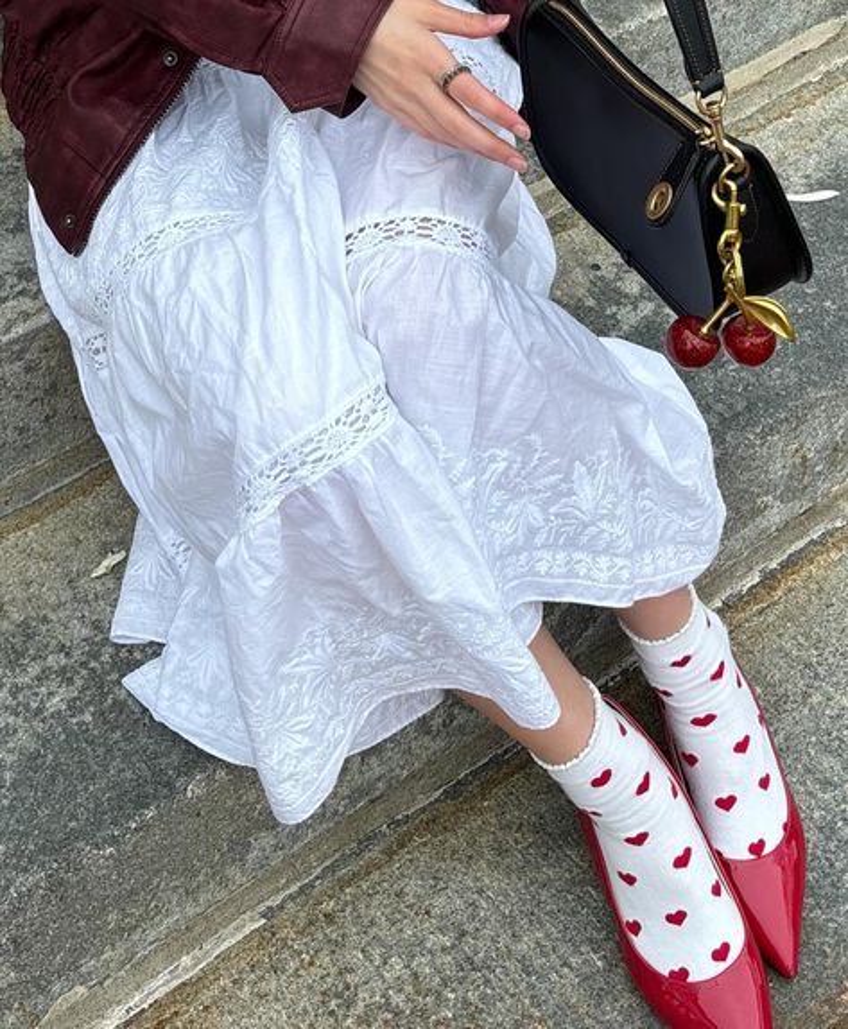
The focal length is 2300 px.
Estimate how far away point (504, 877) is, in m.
1.549
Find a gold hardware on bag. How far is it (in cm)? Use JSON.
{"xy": [734, 233], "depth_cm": 132.9}
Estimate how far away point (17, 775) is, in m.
1.481
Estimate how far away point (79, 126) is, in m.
1.377
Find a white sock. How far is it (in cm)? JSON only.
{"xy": [653, 852], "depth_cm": 146.2}
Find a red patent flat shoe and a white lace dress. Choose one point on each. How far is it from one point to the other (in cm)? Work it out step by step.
Red patent flat shoe: pixel (768, 875), depth ≈ 150.9 cm
White lace dress: pixel (361, 431), depth ≈ 126.6 cm
Offset across the image ≈ 38.4 cm
Depth offset = 150.9 − 126.6 = 24.3 cm
Straight-line distance = √(offset across the image² + depth offset²) = √(38.4² + 24.3²) = 45.4 cm
